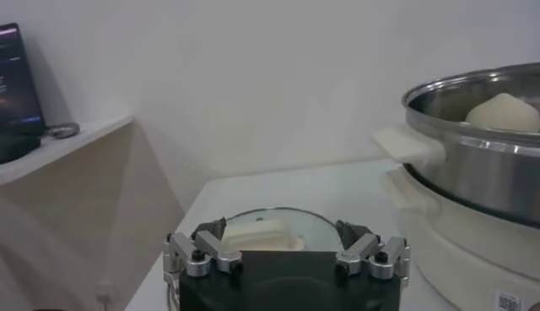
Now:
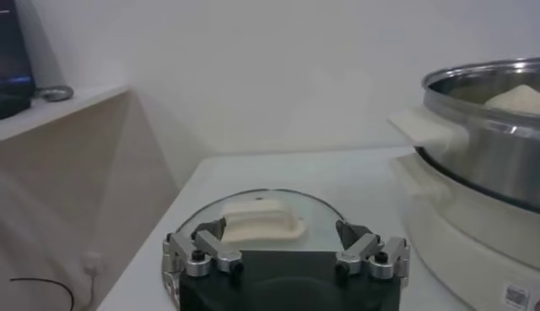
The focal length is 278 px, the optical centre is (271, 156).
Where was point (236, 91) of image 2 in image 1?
[234, 115]
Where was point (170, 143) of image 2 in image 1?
[173, 168]
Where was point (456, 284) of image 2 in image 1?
[454, 294]
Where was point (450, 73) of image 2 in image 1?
[431, 87]
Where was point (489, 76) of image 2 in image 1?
[471, 87]
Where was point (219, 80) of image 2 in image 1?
[217, 106]
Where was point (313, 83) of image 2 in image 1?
[307, 101]
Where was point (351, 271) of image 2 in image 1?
on the gripper
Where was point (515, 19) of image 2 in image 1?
[497, 28]
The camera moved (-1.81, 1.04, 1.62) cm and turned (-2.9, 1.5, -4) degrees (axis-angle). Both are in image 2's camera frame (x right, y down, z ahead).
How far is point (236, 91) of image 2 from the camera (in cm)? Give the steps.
Match in image 1: (234, 115)
Lens distortion: small
With the camera's turn undone = (234, 115) rotated by (2.9, -1.5, 4) degrees = (230, 98)
Shift in y = 98 − 91 = 7 px, too small to triangulate
Depth ≈ 65.1 cm
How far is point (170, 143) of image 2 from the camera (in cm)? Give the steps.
Match in image 1: (173, 168)
Lens distortion: small
With the camera's turn undone = (173, 168) rotated by (2.9, -1.5, 4) degrees = (165, 147)
Shift in x = 165 − 170 = -5 px, too small to triangulate
Depth ≈ 72.8 cm
